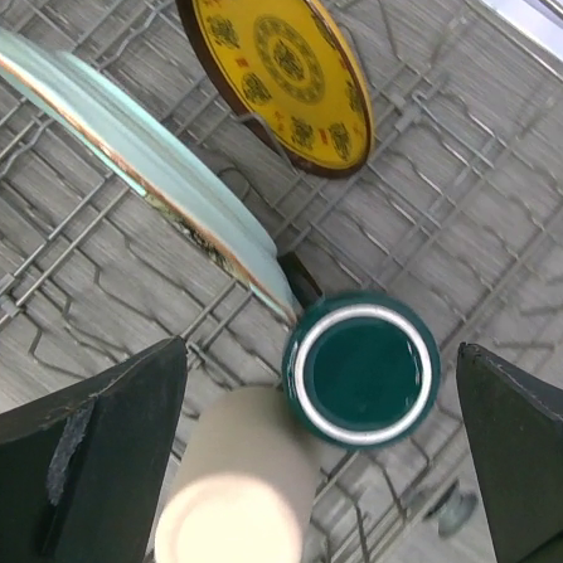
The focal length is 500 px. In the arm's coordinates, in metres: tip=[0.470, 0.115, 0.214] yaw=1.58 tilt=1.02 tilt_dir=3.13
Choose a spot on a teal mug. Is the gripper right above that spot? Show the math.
Teal mug: pixel (360, 367)
Spot straight below the gripper: (314, 360)
Gap right in the image ≈ 0.024 m
Gap up in the image ≈ -0.003 m
Image right, in the arm's axes = (cos(yaw), sin(yaw)) = (cos(1.58), sin(1.58)) = (-0.009, 1.000)
Image up, in the arm's axes = (-sin(yaw), cos(yaw)) = (-1.000, -0.009)
Move = gap right × image right + gap up × image up = 0.024 × (-0.009, 1.000) + (-0.003) × (-1.000, -0.009) = (0.003, 0.024) m
Target = tip + move = (0.470, 0.115) + (0.003, 0.024) = (0.473, 0.139) m
Distance to move = √(0.003² + 0.024²) = 0.024 m
Lined up (within 0.02 m)? 0.024 ≥ 0.02, so no
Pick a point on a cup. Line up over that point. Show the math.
Cup: pixel (232, 524)
Spot straight below the gripper: (314, 360)
Gap right in the image ≈ -0.033 m
Gap up in the image ≈ -0.067 m
Image right, in the arm's axes = (cos(yaw), sin(yaw)) = (cos(1.58), sin(1.58)) = (-0.009, 1.000)
Image up, in the arm's axes = (-sin(yaw), cos(yaw)) = (-1.000, -0.009)
Move = gap right × image right + gap up × image up = -0.033 × (-0.009, 1.000) + (-0.067) × (-1.000, -0.009) = (0.067, -0.032) m
Target = tip + move = (0.470, 0.115) + (0.067, -0.032) = (0.537, 0.083) m
Distance to move = √(0.067² + (-0.032)²) = 0.074 m
Lined up before moving (within 0.02 m)? 0.074 ≥ 0.02, so no
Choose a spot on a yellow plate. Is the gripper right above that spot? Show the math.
Yellow plate: pixel (289, 69)
Spot straight below the gripper: (314, 360)
Gap right in the image ≈ -0.017 m
Gap up in the image ≈ 0.169 m
Image right, in the arm's axes = (cos(yaw), sin(yaw)) = (cos(1.58), sin(1.58)) = (-0.009, 1.000)
Image up, in the arm's axes = (-sin(yaw), cos(yaw)) = (-1.000, -0.009)
Move = gap right × image right + gap up × image up = -0.017 × (-0.009, 1.000) + 0.169 × (-1.000, -0.009) = (-0.169, -0.019) m
Target = tip + move = (0.470, 0.115) + (-0.169, -0.019) = (0.301, 0.096) m
Distance to move = √((-0.169)² + (-0.019)²) = 0.170 m
Lined up (within 0.02 m)? 0.170 ≥ 0.02, so no
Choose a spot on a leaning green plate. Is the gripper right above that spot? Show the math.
Leaning green plate: pixel (112, 132)
Spot straight below the gripper: (314, 360)
Gap right in the image ≈ -0.068 m
Gap up in the image ≈ 0.072 m
Image right, in the arm's axes = (cos(yaw), sin(yaw)) = (cos(1.58), sin(1.58)) = (-0.009, 1.000)
Image up, in the arm's axes = (-sin(yaw), cos(yaw)) = (-1.000, -0.009)
Move = gap right × image right + gap up × image up = -0.068 × (-0.009, 1.000) + 0.072 × (-1.000, -0.009) = (-0.071, -0.069) m
Target = tip + move = (0.470, 0.115) + (-0.071, -0.069) = (0.399, 0.046) m
Distance to move = √((-0.071)² + (-0.069)²) = 0.099 m
Lined up (within 0.02 m)? 0.099 ≥ 0.02, so no
